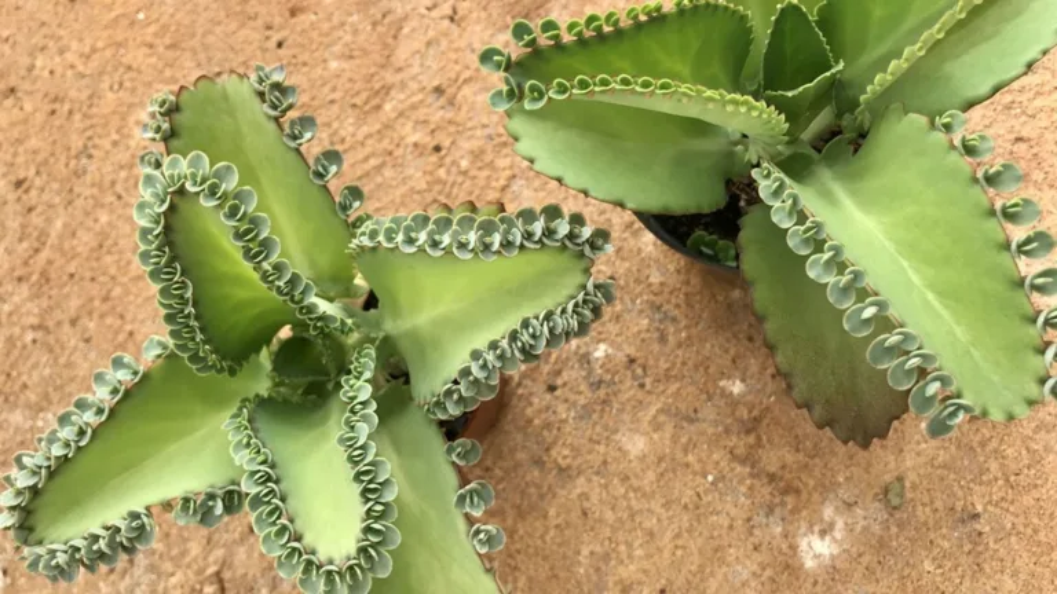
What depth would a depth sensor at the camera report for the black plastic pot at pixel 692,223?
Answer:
80.7 centimetres
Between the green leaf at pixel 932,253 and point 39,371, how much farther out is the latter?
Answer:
28.7 centimetres
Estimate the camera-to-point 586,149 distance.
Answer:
67.7 centimetres
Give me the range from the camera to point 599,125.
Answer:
68.0 centimetres
